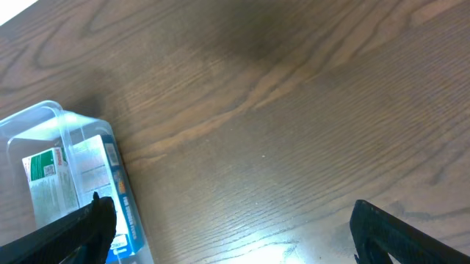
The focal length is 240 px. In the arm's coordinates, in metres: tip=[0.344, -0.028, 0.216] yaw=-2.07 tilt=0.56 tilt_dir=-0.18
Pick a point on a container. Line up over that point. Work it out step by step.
Container: pixel (42, 127)
Going straight down, the gripper lands at: (267, 174)
Offset right in the picture ≈ -0.302 m
Offset up in the picture ≈ 0.062 m
Picture right, in the arm's axes = (cos(yaw), sin(yaw)) = (cos(-2.07), sin(-2.07)) = (-0.479, -0.878)
Picture up, in the arm's axes = (-sin(yaw), cos(yaw)) = (0.878, -0.479)
Move = offset right * picture right + offset up * picture up = -0.302 * (-0.479, -0.878) + 0.062 * (0.878, -0.479) = (0.199, 0.235) m
Goal = tip + move = (0.344, -0.028) + (0.199, 0.235) = (0.543, 0.207) m
Distance to move = sqrt(0.199^2 + 0.235^2) = 0.308 m
Already lined up (within 0.02 m)? 0.308 >= 0.02, so no
